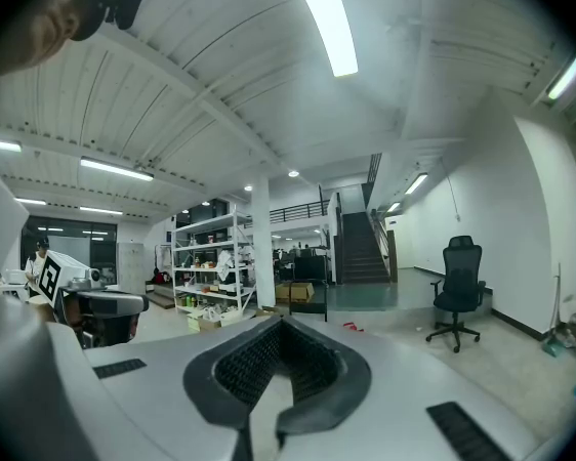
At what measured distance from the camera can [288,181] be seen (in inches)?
338.63

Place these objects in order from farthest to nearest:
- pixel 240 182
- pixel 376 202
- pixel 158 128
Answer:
pixel 376 202 > pixel 240 182 > pixel 158 128

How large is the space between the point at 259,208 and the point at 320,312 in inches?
75.61

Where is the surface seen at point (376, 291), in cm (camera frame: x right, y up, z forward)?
(183.7, -123.4, 281.4)

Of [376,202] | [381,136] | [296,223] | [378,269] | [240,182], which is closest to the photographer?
[381,136]

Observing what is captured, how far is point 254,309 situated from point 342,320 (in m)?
1.526

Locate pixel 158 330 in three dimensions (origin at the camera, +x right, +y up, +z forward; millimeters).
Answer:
(-2276, -1731, 1898)

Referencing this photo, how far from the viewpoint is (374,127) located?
190.9cm

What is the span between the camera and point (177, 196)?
11.869 feet

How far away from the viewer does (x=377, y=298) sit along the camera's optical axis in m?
2.378

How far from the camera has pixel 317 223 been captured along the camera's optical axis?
26.989 ft

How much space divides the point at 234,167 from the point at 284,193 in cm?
682.9

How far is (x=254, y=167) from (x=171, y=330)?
3358mm

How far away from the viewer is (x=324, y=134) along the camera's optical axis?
2.124m

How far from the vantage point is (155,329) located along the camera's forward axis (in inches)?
75.55

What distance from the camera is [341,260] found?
392.2cm

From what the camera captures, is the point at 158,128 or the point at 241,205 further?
the point at 241,205

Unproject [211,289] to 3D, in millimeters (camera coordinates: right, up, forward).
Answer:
(-1307, -1002, 2372)

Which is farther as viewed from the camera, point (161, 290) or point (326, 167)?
point (326, 167)

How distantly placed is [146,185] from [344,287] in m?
5.300

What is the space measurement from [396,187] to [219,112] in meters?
4.780

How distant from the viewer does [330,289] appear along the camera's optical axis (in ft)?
11.143
